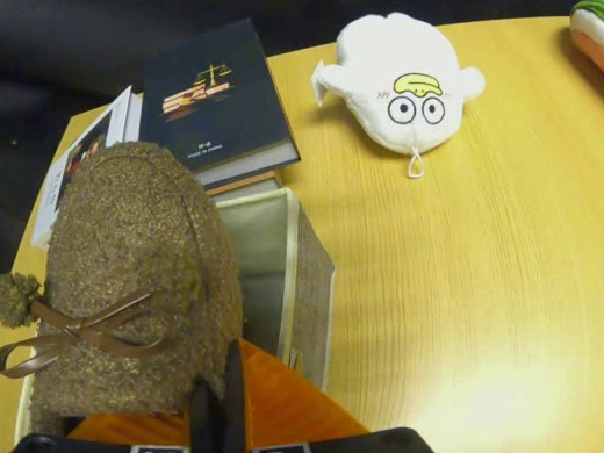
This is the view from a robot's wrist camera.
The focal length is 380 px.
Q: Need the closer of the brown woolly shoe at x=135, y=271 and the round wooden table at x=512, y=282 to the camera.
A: the brown woolly shoe
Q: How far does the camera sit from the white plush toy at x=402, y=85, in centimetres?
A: 36.6 centimetres from the camera.
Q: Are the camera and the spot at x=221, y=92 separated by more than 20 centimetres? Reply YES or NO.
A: YES
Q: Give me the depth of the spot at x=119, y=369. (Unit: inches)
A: I'd say 3.9 inches.
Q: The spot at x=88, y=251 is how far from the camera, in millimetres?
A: Approximately 120 millimetres.
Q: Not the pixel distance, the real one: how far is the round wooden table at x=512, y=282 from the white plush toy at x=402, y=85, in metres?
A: It's about 0.254 metres.
